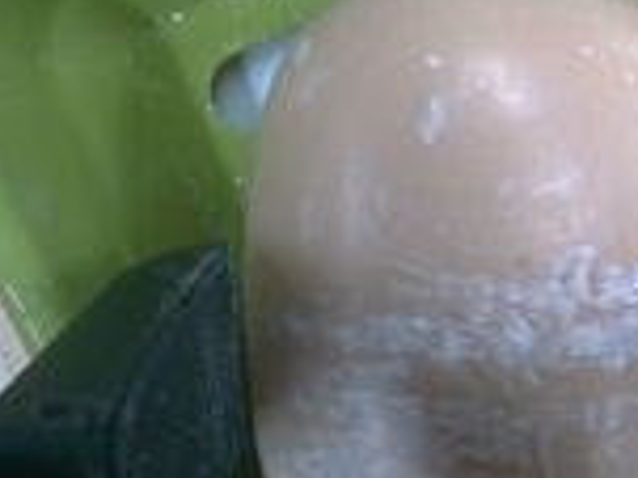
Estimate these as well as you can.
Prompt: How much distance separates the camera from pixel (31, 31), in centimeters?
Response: About 10.9 cm.

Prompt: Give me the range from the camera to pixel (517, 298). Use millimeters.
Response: About 80 mm.

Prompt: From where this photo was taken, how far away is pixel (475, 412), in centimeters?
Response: About 8.2 cm.

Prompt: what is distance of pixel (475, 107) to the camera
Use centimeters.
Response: About 7.9 cm.

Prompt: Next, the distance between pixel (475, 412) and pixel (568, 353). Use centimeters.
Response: About 1.0 cm.

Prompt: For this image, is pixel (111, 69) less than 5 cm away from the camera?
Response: No.

